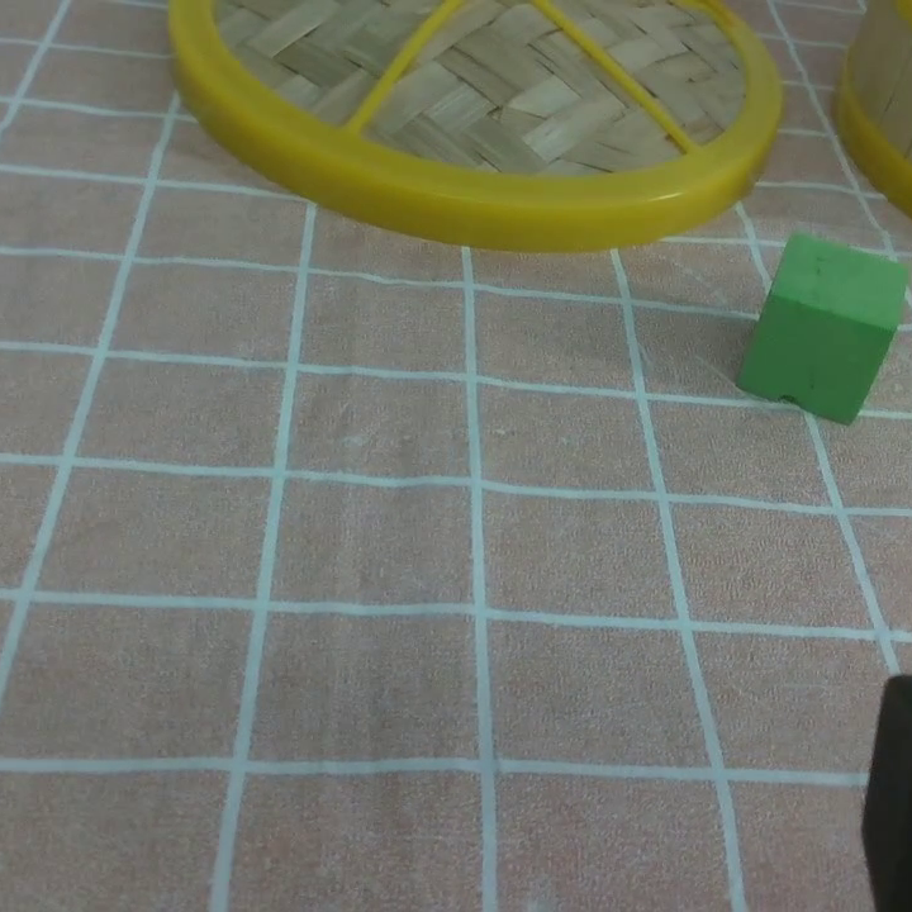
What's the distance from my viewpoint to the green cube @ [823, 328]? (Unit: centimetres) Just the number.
31.2
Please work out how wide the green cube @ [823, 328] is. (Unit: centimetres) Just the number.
3.6
